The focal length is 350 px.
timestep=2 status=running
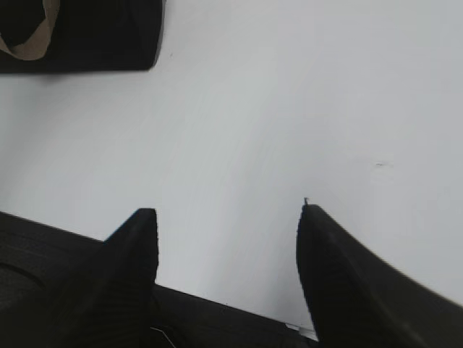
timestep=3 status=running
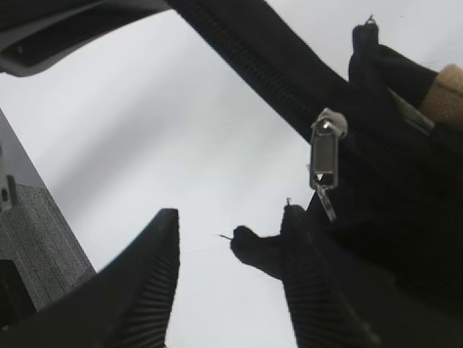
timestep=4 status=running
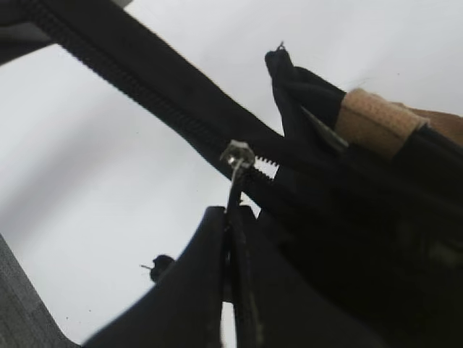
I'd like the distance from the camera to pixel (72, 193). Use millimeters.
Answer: 402 mm
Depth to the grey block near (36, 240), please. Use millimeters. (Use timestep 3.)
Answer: 1348 mm
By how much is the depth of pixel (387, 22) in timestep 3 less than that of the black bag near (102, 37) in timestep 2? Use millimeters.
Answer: 58 mm
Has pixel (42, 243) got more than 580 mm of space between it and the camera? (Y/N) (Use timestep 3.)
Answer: Y
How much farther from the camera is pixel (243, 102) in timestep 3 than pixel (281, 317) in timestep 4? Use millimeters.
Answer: 313 mm
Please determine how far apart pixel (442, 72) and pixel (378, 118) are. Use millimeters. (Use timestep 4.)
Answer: 217 mm
